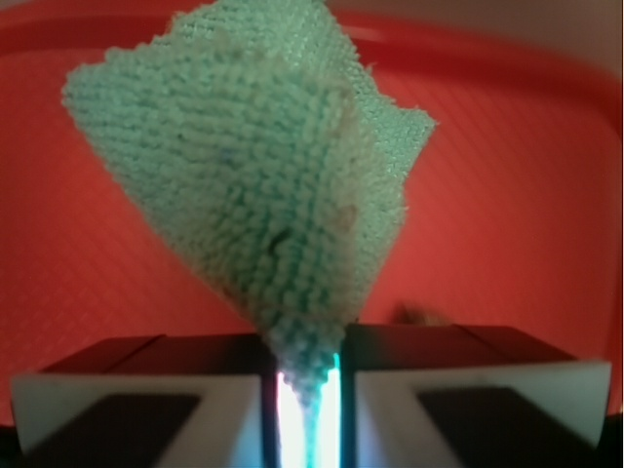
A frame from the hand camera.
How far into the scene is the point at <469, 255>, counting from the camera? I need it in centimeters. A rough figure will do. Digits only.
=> 17
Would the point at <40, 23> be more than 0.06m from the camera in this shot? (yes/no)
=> Yes
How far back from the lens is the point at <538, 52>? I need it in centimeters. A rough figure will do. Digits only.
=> 16
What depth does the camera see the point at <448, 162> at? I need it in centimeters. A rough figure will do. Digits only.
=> 16
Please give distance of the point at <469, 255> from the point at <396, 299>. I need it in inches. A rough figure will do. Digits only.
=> 2
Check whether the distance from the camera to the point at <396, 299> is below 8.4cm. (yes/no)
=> No
